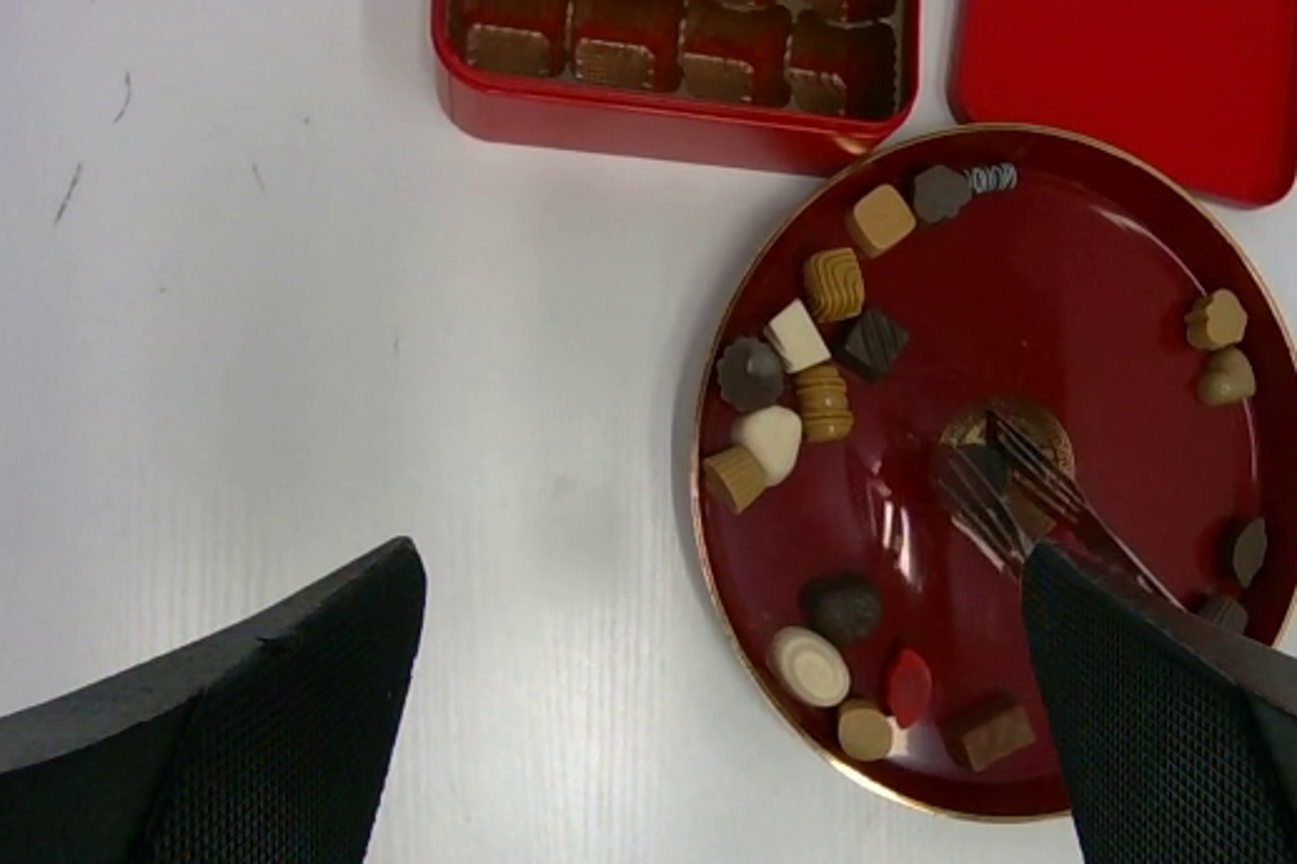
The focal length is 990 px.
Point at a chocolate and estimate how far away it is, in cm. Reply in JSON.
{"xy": [872, 346], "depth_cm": 41.7}
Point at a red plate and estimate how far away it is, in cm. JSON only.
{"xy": [1138, 6], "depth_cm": 47.5}
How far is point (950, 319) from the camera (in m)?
0.443
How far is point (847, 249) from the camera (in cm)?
40.5
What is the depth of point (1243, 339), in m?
0.470
